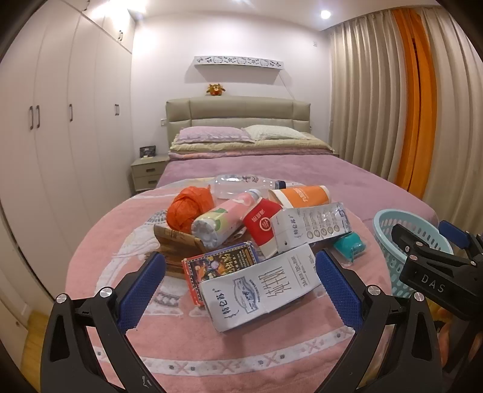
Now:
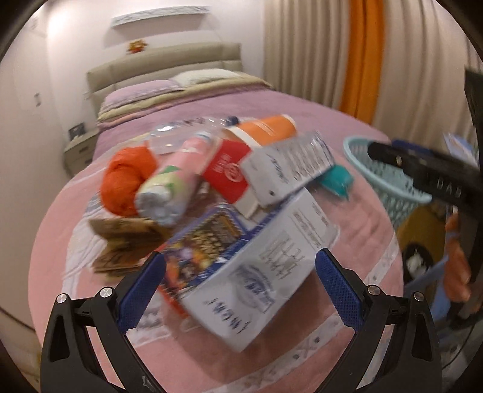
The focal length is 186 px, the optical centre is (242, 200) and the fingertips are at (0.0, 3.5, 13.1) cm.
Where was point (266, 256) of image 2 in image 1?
[263, 278]
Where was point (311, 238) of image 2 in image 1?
[300, 278]
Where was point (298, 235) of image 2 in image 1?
[290, 273]
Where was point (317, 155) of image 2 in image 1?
[335, 222]
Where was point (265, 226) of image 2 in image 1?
[268, 259]
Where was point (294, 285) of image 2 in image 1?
[276, 304]
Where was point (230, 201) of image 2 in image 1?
[258, 244]
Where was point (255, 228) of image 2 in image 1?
[262, 260]
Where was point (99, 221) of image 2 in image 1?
[162, 228]
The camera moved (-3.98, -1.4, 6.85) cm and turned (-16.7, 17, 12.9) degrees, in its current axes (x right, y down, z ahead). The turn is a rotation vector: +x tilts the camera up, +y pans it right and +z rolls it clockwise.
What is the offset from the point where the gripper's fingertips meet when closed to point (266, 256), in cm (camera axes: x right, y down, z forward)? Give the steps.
In image 1: (263, 278)
Lens distortion: small
With the camera's turn undone = (263, 278) rotated by (16.7, -17, -12.9) degrees = (218, 220)
Disparity in x = 218 - 266 = -48 px
Pixels from centre = 218 - 242 = -24 px
Depth = (focal length * move right - pixels from centre * move ahead) / disparity = (186 * (-3.98) - (-24) * 6.85) / (-48) = (-740.28 - (-164.4)) / (-48) = -575.88 / (-48) = 12.0 cm
Right of the camera = (x - centre x) * depth / focal length = (266 - 242) * 12.0 / 186 = 1.5 cm
Down from the camera = (y - centre y) * depth / focal length = (256 - 200) * 12.0 / 186 = 3.6 cm
Offset = (right, down, depth) - fingertips = (1.5, 3.6, 12.0) - (0.0, 3.5, 13.1) = (1.5, 0.1, -1.1) cm
Between the fingers? yes
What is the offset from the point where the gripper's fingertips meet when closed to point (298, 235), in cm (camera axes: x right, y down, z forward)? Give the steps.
In image 1: (290, 273)
Lens distortion: too large to triangulate
Depth by eye ~ 13.7 cm
Right of the camera ~ 4.3 cm
Down from the camera ~ 2.7 cm
Offset = (right, down, depth) - fingertips = (4.3, 2.7, 13.7) - (0.0, 3.5, 13.1) = (4.3, -0.8, 0.6) cm
Between the fingers? maybe
